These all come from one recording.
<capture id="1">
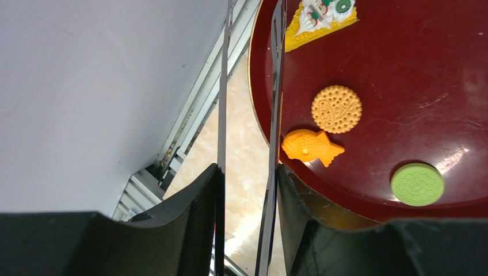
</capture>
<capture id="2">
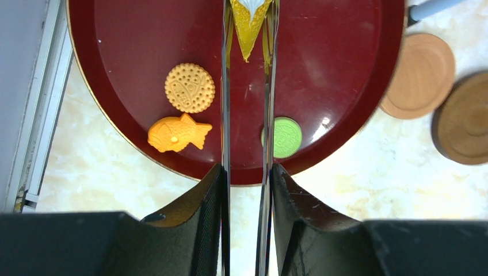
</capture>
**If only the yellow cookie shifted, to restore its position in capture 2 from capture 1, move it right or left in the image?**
left

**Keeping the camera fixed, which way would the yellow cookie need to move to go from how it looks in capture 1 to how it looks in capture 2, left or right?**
left

